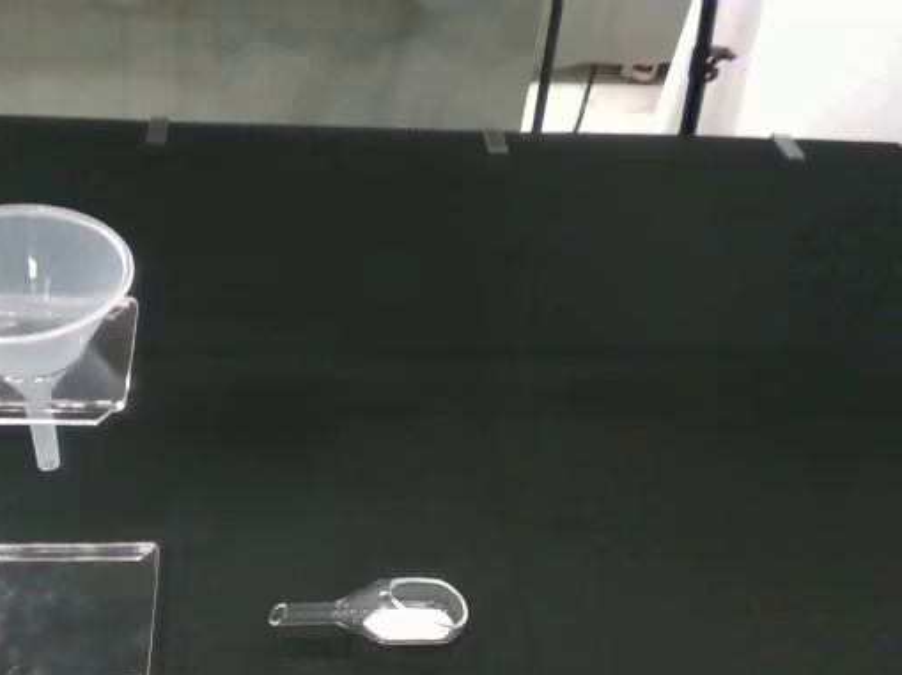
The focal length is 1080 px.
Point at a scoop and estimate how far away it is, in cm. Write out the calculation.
Position in the image: (381, 615)
Opposite edges: (270, 612), (468, 612)
Span in pixels = 468 − 270 = 198 px
True span ≈ 10.8 cm
Distance from the camera = focal length × true span ÷ span in pixels = 1080 × 10.8 ÷ 198 = 58.9 cm
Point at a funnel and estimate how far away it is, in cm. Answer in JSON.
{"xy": [18, 282], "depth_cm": 46.0}
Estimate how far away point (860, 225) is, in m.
0.945
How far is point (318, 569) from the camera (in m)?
0.616
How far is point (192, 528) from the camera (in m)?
0.632
